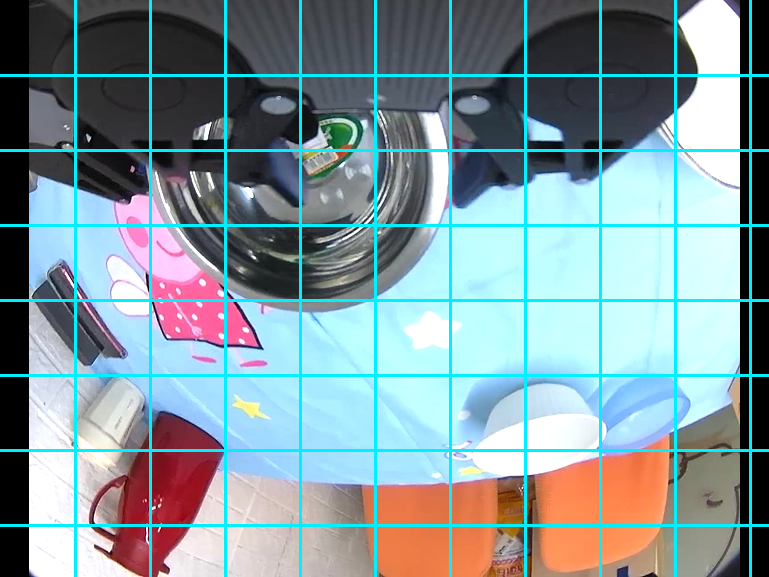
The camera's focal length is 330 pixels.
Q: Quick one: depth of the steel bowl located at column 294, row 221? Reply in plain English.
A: It's 166 millimetres away.
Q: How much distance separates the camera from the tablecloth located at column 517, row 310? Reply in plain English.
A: 197 millimetres.
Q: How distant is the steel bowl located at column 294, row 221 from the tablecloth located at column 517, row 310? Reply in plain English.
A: Around 145 millimetres, point to point.
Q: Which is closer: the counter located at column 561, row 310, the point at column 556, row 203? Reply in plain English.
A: That's the point at column 556, row 203.
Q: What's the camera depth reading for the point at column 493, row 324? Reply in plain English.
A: Around 208 millimetres.
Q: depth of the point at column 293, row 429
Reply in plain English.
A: The camera is 352 millimetres from the point at column 293, row 429.
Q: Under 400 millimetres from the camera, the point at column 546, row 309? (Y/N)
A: Y
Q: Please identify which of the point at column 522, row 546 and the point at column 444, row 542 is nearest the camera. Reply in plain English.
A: The point at column 444, row 542 sits closer.
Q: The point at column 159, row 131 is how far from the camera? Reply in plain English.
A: Its depth is about 61 millimetres.
